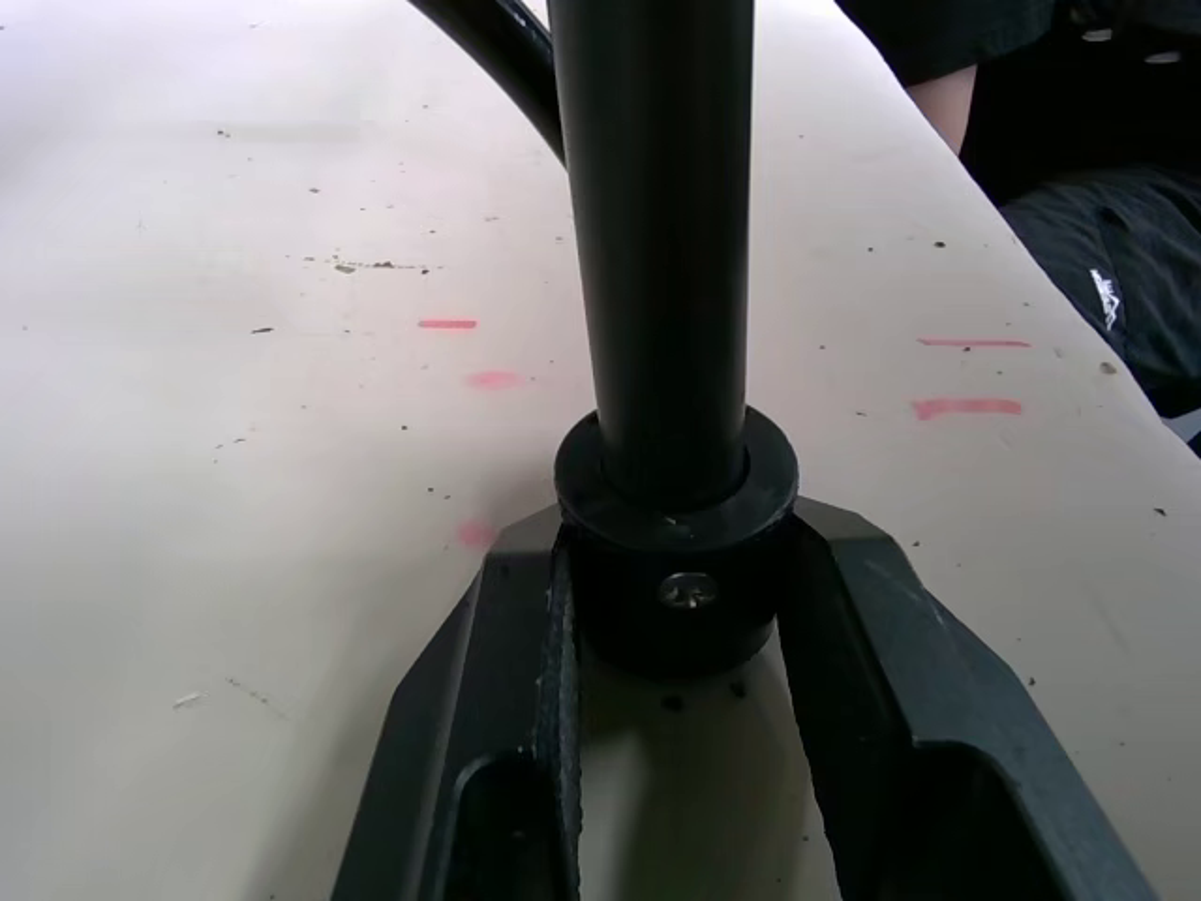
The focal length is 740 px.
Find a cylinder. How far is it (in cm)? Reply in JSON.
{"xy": [652, 74], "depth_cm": 5.8}
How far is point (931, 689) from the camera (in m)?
0.061
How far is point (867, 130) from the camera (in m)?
0.218
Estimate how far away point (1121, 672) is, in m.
0.097
